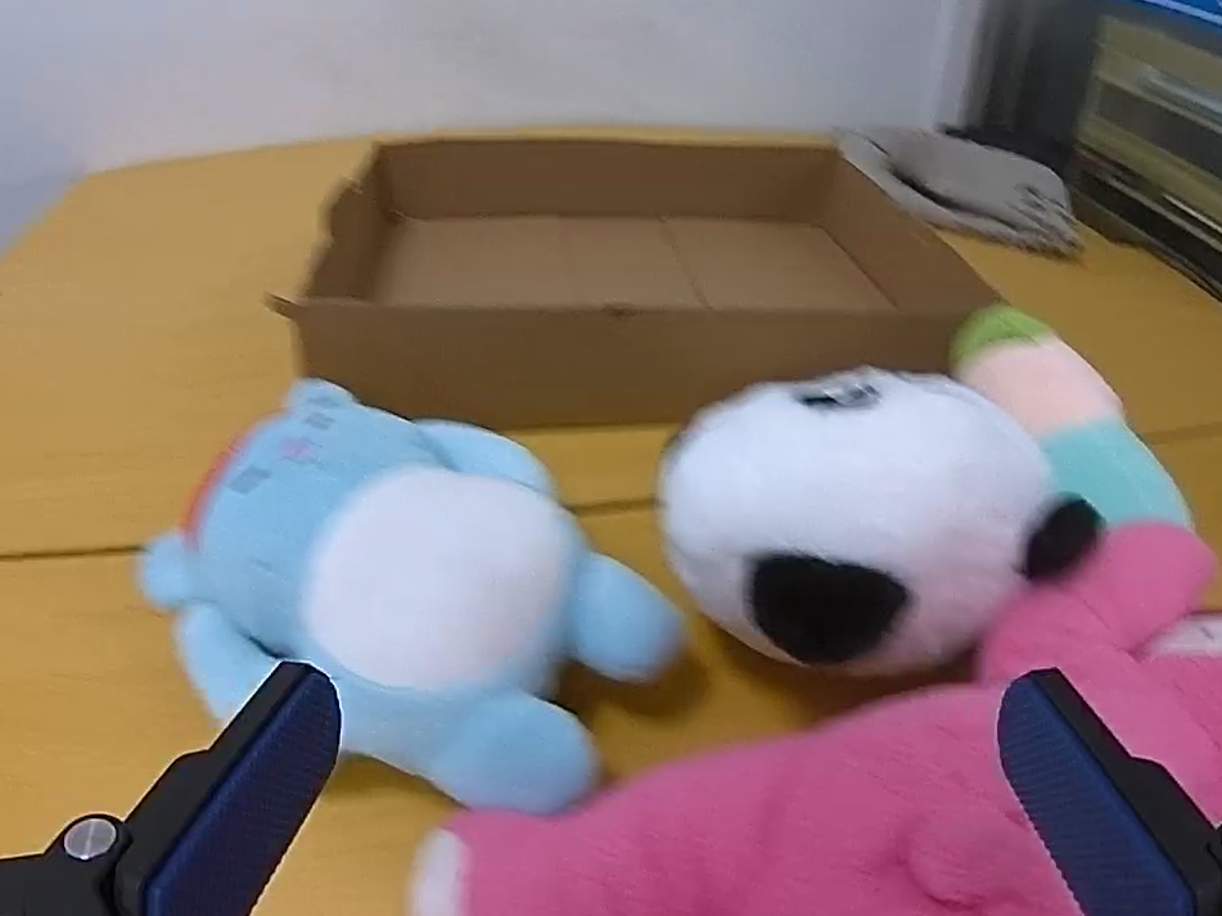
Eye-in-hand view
To centre the light blue toy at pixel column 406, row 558 in the photo, should the light blue toy be slid right or left, as seen from the camera?
A: left
B: right
B: right
In the camera image, which one lacks the other on its right side: the black-and-white panda or the light blue toy?
A: the black-and-white panda
B: the light blue toy
A: the black-and-white panda
If the black-and-white panda is the target, which direction of camera turn would correct the aim, right or left?
A: right
B: left
A: right
